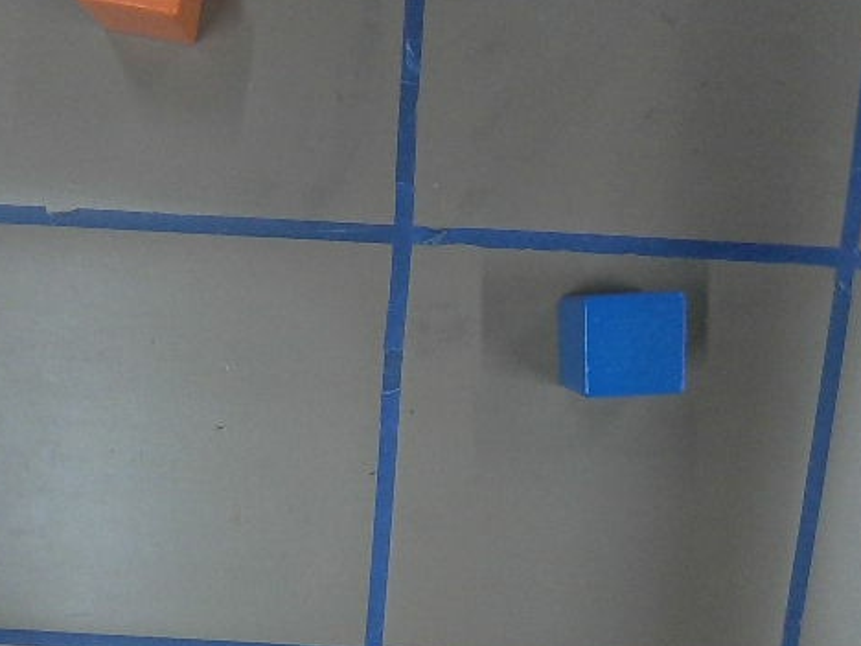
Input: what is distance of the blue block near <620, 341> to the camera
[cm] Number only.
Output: 40.8
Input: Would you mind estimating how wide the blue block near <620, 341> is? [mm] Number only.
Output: 61
